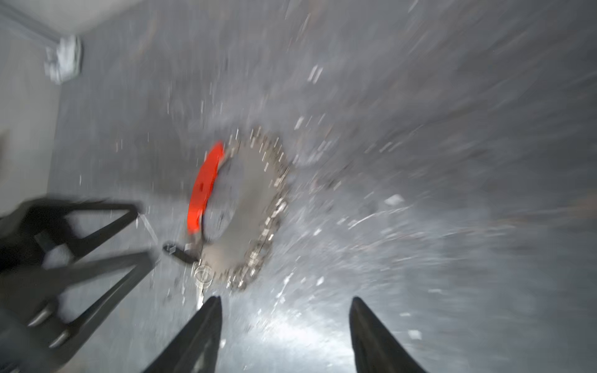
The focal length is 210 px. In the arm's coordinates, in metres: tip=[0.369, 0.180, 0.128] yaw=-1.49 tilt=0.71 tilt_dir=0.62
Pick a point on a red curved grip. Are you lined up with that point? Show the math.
Red curved grip: at (208, 171)
Where the gripper would land if lowered vertically: (338, 259)
Error right in the picture ≈ -0.164 m
Error up in the picture ≈ 0.092 m
Picture right, in the arm's axes = (cos(yaw), sin(yaw)) = (cos(-1.49), sin(-1.49)) = (0.081, -0.997)
Picture up, in the arm's axes = (-sin(yaw), cos(yaw)) = (0.997, 0.081)
Move = error right × picture right + error up × picture up = -0.164 × (0.081, -0.997) + 0.092 × (0.997, 0.081) = (0.078, 0.171) m
New position = tip + move = (0.369, 0.180) + (0.078, 0.171) = (0.447, 0.351) m
Length of the move = √(0.078² + 0.171²) = 0.188 m
Lined up (within 0.02 m)? 0.188 ≥ 0.02, so no
